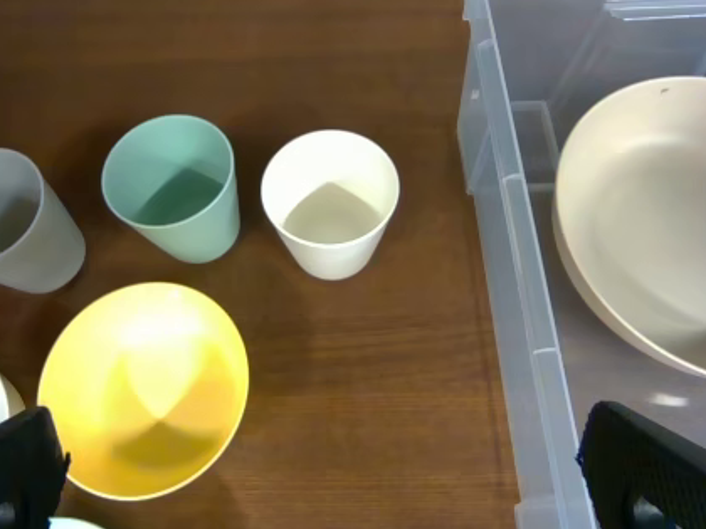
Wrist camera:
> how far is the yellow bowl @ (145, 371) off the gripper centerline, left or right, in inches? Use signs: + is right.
-4.6
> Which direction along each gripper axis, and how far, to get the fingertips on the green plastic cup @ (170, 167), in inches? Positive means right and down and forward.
[-4.2, 1.7, 11.0]
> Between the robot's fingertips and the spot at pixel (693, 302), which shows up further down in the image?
the robot's fingertips
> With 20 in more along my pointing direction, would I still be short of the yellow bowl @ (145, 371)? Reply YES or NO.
NO
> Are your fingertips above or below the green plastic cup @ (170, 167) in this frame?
below
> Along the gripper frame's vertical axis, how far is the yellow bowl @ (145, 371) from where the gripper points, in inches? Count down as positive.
6.2
